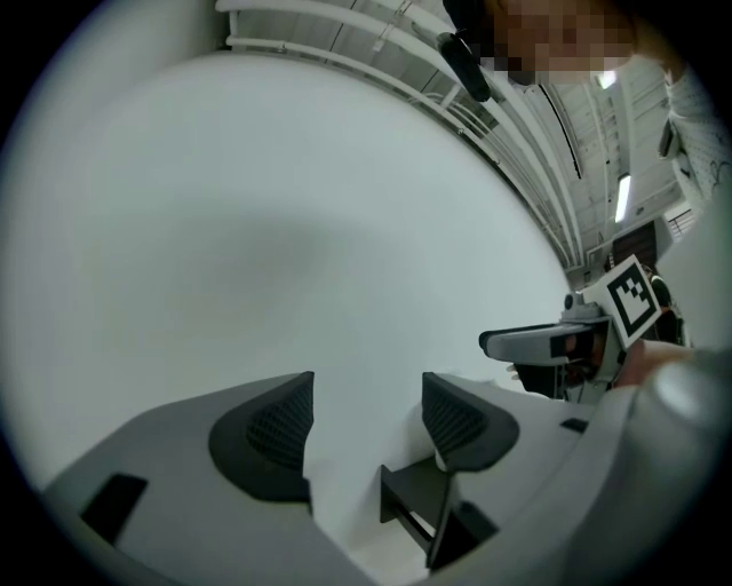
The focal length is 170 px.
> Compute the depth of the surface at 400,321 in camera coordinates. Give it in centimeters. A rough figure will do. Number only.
19
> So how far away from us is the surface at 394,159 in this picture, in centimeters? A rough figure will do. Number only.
31
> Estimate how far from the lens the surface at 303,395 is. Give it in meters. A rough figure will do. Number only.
0.08
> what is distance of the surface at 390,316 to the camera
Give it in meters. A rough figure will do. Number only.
0.18
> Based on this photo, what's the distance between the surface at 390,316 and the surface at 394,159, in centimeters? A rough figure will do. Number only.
33
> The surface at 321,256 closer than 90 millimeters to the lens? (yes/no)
no
